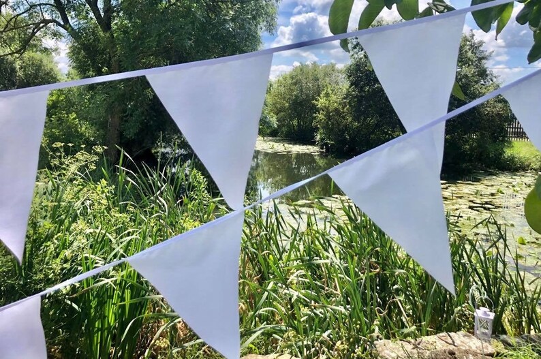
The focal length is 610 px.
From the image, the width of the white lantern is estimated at 0.07 meters.
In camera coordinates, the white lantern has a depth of 2.59 meters.
